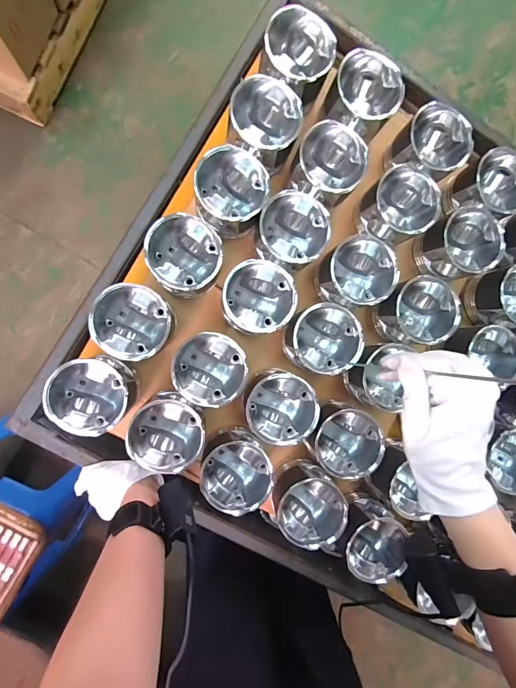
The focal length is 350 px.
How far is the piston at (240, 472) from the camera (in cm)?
48.8
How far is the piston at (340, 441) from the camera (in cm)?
49.2
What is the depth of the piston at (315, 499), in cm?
49.4
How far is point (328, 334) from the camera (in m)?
0.451
